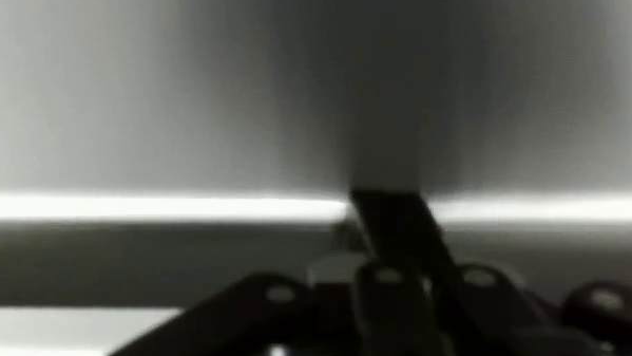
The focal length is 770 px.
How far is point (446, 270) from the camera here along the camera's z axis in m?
0.133

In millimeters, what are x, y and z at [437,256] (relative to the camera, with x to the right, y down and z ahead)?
(21, 14, 140)

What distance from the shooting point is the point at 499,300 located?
0.124m

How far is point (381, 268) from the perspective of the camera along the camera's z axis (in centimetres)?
12.9

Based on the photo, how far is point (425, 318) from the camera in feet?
0.372

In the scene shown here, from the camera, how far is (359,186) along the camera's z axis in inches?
6.71

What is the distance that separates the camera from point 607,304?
12.3 cm

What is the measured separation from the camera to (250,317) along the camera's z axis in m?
0.112

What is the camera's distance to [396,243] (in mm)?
144

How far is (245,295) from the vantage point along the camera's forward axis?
0.117 m
